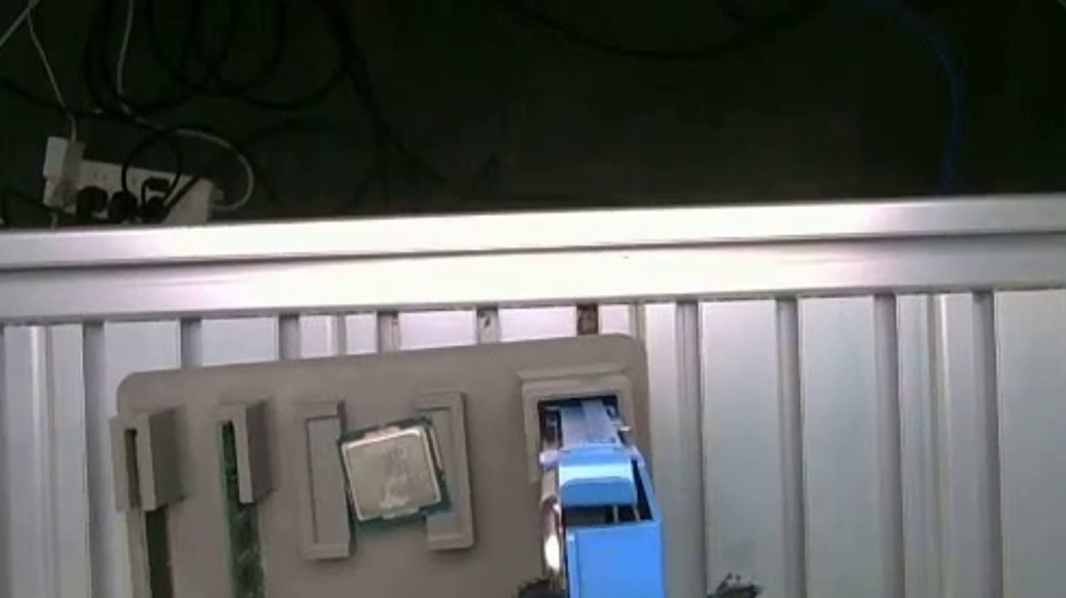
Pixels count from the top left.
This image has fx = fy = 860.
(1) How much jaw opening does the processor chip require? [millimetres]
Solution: 35 mm
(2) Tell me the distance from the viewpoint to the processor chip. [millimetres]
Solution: 321 mm
